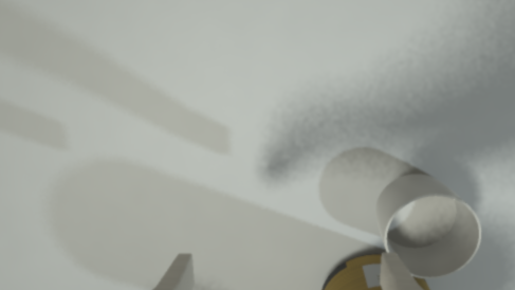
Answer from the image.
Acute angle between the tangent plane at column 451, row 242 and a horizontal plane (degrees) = 87
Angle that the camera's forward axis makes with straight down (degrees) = 19
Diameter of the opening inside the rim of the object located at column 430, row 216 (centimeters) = 4.5
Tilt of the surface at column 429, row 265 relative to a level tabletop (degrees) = 89
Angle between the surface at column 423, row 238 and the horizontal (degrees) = 0
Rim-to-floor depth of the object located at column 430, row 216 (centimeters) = 2.4
